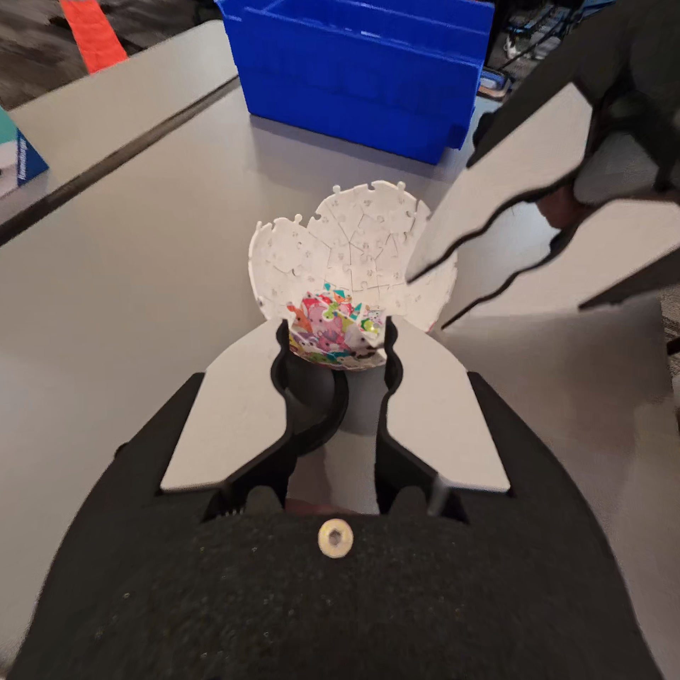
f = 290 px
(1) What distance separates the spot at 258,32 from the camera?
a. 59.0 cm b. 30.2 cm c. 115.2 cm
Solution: b
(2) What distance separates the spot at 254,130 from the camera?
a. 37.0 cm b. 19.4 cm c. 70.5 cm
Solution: a
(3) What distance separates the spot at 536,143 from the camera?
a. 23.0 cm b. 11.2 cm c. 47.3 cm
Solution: b
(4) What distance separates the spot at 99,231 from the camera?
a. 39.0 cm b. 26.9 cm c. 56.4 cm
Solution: b
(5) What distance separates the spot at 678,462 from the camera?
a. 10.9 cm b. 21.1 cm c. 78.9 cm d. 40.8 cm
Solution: b
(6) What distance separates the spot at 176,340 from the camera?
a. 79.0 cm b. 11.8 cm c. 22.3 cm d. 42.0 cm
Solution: c
